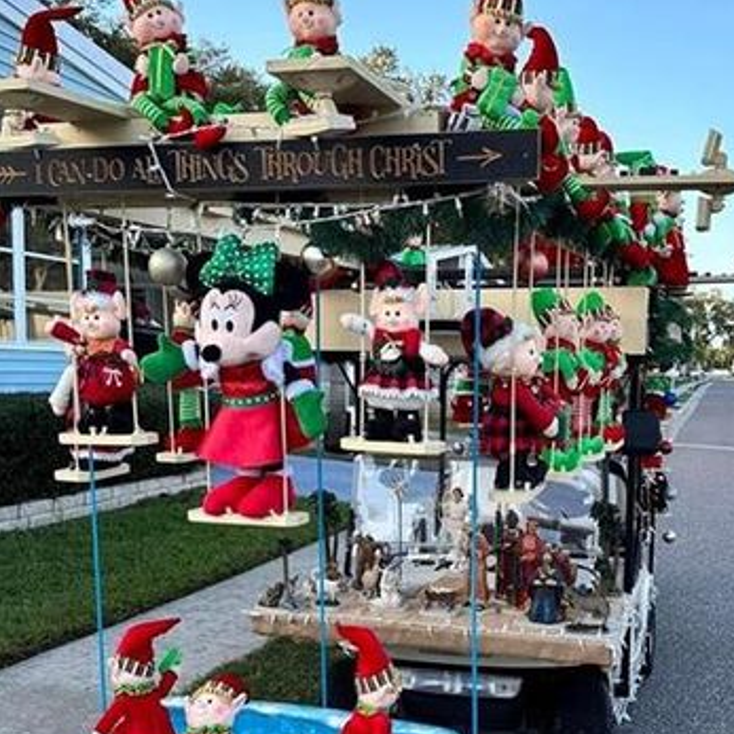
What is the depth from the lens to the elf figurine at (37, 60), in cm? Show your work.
Edges: (55, 4), (24, 131)
Physical span parallel to the image plane ≈ 38.5 cm
Span in the image = √((55 - 24)² + (131 - 4)²) = 131 px
Focal length ≈ 1000 px
Distance = focal length · physical span / span in the image = 1000 · 38.5 / 131 = 293.9 cm
